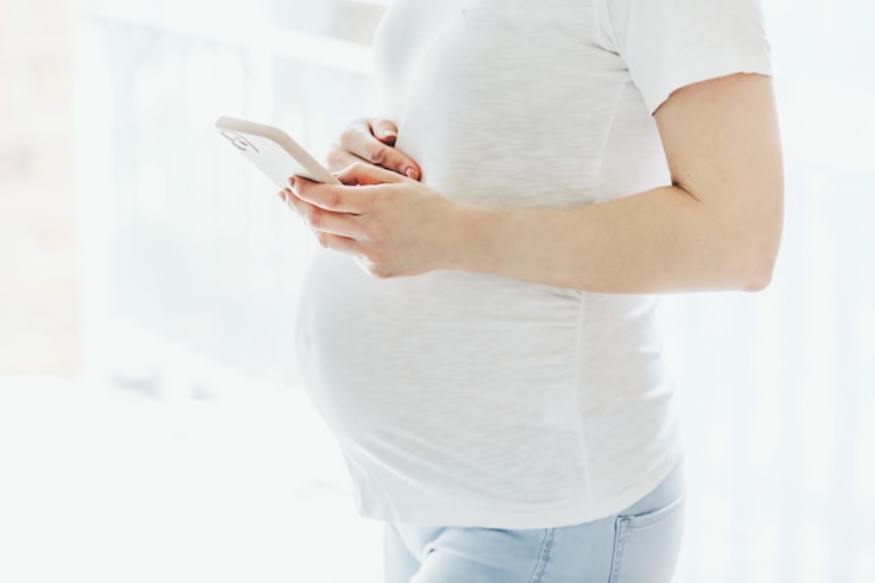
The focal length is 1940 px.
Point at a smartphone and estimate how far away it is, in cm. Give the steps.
Location: (273, 151)
Opposite edges: (215, 120), (338, 183)
Apparent size = sqrt((338 - 215)^2 + (183 - 120)^2) = 138 px
True size: about 11.0 cm
Distance from the camera = focal length * true size / apparent size = 1940 * 11.0 / 138 = 154.6 cm
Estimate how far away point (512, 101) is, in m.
1.556
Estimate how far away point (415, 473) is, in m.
1.632
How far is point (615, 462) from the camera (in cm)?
160.2
